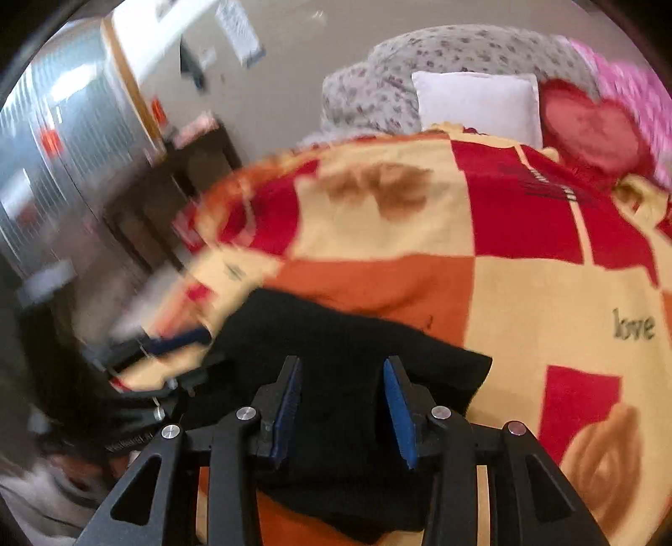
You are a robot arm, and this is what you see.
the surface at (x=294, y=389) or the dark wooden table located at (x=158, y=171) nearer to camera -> The surface at (x=294, y=389).
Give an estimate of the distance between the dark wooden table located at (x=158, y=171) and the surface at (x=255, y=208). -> 128.8 cm.
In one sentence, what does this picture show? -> A black gripper is held over a piece of black fabric on a bed with a colourful checked cover and several pillows.
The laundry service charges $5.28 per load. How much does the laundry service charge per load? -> $5.28 per load
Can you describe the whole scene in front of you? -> A bed is covered with a patchwork-style blanket in red, orange and cream, with a black cloth lying on it close to my gripper. Pillows, including a white one and a red heart-shaped one, sit at the far end of the bed. A dark table stands against the wall on the left, near a paned window or door.
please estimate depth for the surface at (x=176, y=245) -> 189.1 cm.
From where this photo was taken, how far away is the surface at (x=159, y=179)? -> 116.5 cm.
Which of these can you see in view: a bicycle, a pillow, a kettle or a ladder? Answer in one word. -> Pillow
